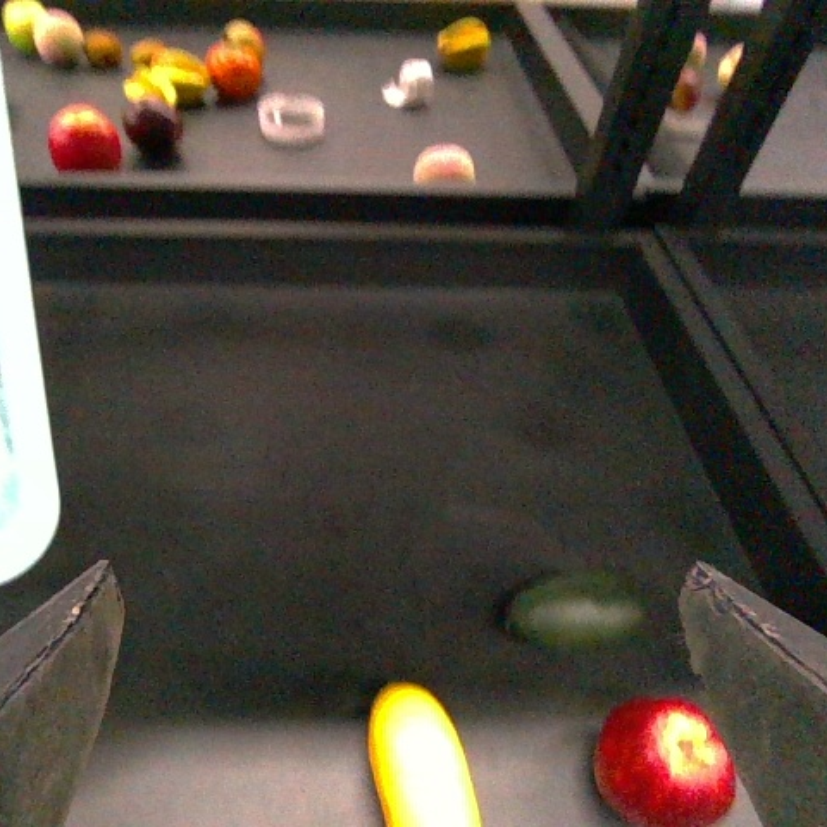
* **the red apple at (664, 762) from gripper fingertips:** 39.2cm.
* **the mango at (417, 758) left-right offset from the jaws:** 4.4cm to the right.
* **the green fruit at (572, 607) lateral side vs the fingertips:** Right.
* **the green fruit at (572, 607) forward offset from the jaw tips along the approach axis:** 26.7cm.
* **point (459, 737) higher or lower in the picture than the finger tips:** Lower.
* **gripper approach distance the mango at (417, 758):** 17.1cm.
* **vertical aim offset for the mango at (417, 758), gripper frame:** 30.1cm down.
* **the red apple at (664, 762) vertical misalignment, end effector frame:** 30.1cm down.
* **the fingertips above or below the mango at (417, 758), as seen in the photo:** Above.
